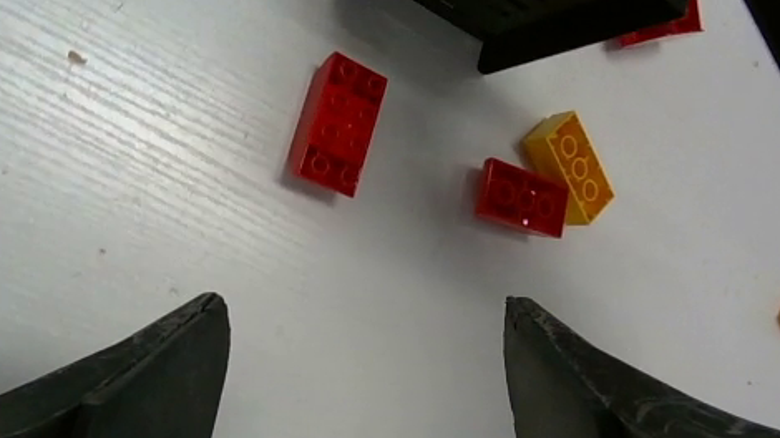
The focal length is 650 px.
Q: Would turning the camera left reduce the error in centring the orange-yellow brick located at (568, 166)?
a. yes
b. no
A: b.
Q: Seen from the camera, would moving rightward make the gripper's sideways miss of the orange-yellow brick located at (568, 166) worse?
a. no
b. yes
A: a.
